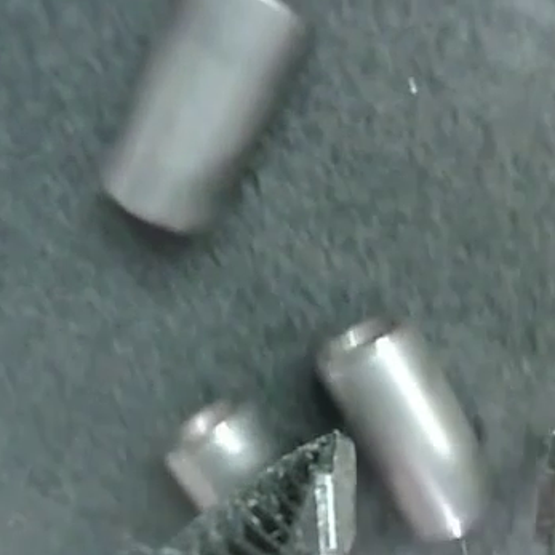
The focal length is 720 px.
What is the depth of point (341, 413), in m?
0.133
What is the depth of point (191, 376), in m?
0.136
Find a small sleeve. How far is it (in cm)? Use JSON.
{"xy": [219, 450], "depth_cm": 12.9}
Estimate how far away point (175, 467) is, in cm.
13.3
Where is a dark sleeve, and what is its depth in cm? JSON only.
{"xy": [407, 429], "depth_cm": 12.3}
